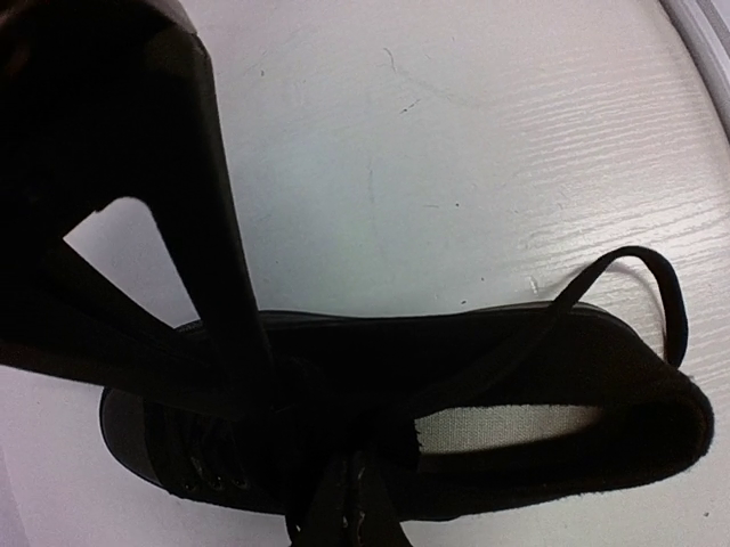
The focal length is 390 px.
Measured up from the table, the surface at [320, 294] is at 0 millimeters.
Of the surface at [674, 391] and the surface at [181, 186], the surface at [181, 186] is higher.
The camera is 156 millimeters above the table.
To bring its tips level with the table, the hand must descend 64 millimeters.
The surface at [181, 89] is 130 millimeters above the table.
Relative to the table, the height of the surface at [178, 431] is 47 millimeters.
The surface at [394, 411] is 39 millimeters above the table.
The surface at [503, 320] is 29 millimeters above the table.
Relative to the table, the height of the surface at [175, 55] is 132 millimeters.
